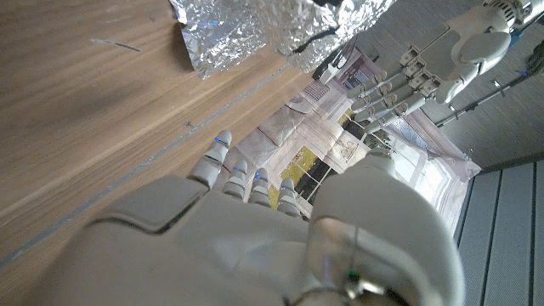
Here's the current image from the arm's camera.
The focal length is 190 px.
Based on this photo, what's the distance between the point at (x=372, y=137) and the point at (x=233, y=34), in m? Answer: 0.713 metres
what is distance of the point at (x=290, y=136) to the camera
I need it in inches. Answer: 28.1 inches
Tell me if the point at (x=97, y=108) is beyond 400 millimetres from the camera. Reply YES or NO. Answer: NO
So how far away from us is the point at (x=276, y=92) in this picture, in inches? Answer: 22.8 inches
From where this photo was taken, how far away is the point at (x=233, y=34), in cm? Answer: 24.5 centimetres
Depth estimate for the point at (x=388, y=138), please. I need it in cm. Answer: 80.0 centimetres
